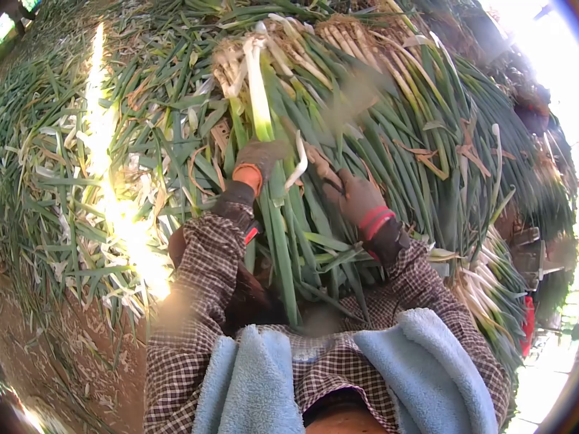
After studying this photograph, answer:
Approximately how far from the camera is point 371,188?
0.393 meters

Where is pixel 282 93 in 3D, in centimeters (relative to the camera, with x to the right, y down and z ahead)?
(-1.5, -29.8, 47.8)

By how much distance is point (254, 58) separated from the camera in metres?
0.399

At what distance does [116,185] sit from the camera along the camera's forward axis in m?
0.570

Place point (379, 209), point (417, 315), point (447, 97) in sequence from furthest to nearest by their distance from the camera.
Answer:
point (447, 97)
point (379, 209)
point (417, 315)

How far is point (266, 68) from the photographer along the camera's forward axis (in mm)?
458

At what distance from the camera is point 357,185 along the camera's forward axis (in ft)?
1.262

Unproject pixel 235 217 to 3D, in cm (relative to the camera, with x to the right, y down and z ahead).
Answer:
(-8.1, 0.1, 32.9)

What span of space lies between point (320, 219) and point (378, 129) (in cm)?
27.0

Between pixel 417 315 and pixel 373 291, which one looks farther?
pixel 373 291

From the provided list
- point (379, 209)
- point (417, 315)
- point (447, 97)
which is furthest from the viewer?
point (447, 97)

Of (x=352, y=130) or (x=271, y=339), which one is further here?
(x=352, y=130)

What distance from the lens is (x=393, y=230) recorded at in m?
0.351

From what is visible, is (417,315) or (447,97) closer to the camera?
(417,315)

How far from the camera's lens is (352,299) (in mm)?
480

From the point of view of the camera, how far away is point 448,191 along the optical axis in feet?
1.616

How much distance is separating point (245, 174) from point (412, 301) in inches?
14.31

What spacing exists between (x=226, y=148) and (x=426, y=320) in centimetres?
54.1

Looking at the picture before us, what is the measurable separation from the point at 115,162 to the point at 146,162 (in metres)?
0.119

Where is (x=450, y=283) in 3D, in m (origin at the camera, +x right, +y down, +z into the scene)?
(0.532, 0.223, 0.566)

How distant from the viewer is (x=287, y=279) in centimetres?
35.7

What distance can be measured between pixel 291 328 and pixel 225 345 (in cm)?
16.4

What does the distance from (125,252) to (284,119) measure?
2.388ft
